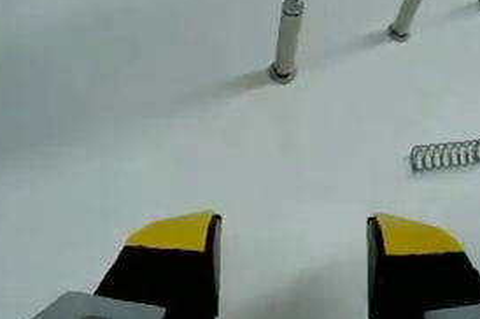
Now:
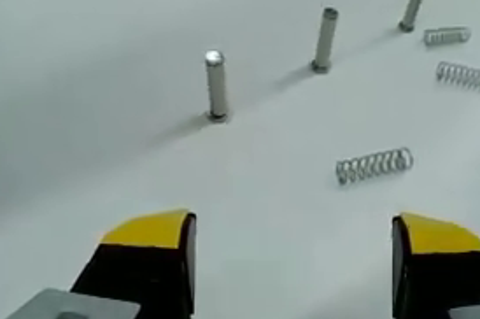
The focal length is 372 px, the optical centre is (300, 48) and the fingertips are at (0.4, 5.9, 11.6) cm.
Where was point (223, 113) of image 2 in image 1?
[288, 72]
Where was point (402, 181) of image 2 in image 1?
[478, 175]
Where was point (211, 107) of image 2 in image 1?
[275, 64]
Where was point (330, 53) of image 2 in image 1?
[411, 20]
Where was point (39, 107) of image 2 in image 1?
[72, 46]
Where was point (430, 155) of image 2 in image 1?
out of view
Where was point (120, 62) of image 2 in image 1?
[171, 2]
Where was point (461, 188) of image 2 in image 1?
out of view
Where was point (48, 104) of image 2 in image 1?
[83, 43]
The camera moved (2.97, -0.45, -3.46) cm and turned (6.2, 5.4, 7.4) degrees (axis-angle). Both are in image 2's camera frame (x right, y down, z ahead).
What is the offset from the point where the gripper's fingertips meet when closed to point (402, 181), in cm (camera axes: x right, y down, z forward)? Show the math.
Same point in image 1: (478, 175)
Lens distortion: too large to triangulate
Depth by eye: about 23.6 cm
Right of the camera: about 6.9 cm
Down from the camera: about 9.0 cm
From the fingertips = (right, down, depth) - fingertips = (6.9, 9.0, 23.6) - (0.4, 5.9, 11.6) = (6.5, 3.1, 12.0) cm
Is that point where the fingertips would close? no
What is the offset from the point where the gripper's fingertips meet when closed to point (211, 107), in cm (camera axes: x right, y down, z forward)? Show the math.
Same point in image 1: (275, 64)
Lens distortion: too large to triangulate
Depth by eye: about 25.3 cm
Right of the camera: about -6.3 cm
Down from the camera: about 4.1 cm
From the fingertips = (right, down, depth) - fingertips = (-6.3, 4.1, 25.3) - (0.4, 5.9, 11.6) = (-6.7, -1.8, 13.7) cm
Is that point where the fingertips would close? no
